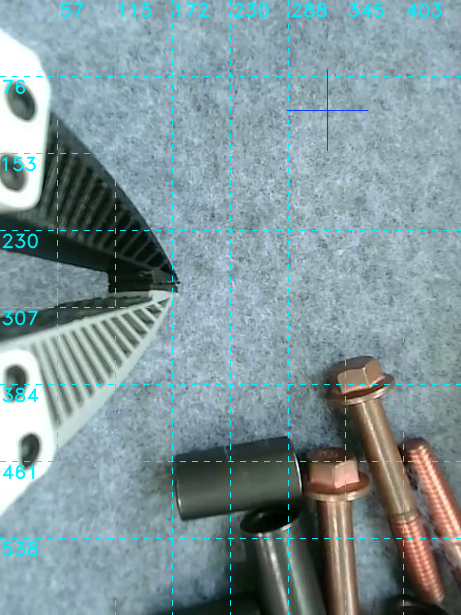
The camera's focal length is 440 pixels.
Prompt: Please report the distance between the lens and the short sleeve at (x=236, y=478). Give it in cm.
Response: 10.6

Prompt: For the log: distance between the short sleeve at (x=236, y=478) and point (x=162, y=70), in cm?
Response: 11.3

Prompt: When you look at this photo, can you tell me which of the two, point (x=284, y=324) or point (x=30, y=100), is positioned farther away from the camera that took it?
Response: point (x=284, y=324)

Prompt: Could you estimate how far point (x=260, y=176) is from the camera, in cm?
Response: 12.7

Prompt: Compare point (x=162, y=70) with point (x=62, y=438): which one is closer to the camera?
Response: point (x=62, y=438)

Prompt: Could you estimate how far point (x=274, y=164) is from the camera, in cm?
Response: 12.7

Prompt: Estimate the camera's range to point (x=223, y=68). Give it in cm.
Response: 12.7

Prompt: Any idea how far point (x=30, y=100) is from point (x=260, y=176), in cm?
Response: 7.0

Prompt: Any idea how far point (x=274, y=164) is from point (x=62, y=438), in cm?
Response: 9.0

